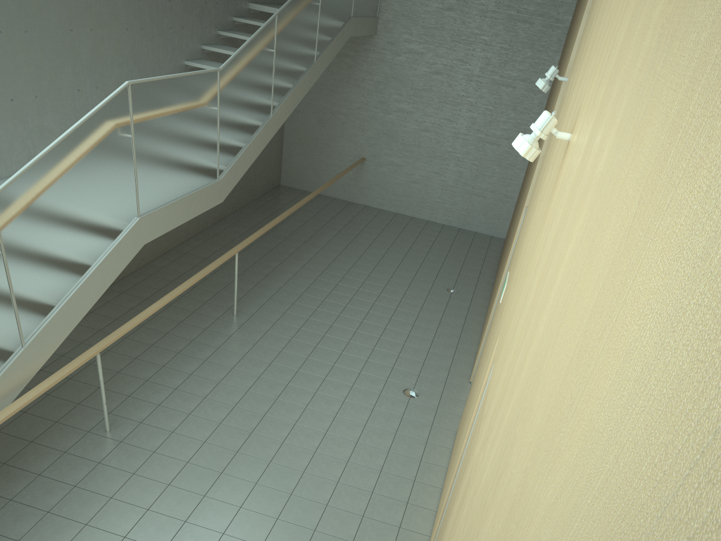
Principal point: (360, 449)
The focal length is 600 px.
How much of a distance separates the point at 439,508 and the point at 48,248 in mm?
3507

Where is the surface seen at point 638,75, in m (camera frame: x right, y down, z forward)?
(0.53, -0.71, 1.14)

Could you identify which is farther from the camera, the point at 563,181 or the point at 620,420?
the point at 563,181

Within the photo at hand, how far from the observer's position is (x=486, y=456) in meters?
1.99

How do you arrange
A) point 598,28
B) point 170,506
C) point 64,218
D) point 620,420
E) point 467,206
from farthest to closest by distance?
point 467,206
point 170,506
point 64,218
point 598,28
point 620,420

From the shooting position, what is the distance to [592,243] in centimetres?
111

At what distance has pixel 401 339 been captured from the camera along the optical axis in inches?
303

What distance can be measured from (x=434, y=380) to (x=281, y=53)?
419cm

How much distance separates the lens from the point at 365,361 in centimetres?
712

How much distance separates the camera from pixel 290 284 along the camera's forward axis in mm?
8516

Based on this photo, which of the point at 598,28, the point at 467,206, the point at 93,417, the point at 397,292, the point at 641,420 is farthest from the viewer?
the point at 467,206

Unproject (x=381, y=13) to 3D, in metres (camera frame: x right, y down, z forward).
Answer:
(0.36, -7.41, 10.16)

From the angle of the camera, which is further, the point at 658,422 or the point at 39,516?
the point at 39,516

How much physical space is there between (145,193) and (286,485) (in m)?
2.79

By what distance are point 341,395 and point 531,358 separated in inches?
196

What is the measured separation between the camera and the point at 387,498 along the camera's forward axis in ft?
17.3

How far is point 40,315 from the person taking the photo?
432cm

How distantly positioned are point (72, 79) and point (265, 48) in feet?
6.67

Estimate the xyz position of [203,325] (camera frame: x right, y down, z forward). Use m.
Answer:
(-1.90, -1.50, 7.20)

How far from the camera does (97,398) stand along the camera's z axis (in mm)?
5768

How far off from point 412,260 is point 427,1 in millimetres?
4265

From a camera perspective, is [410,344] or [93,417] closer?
[93,417]

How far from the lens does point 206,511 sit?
4.83m
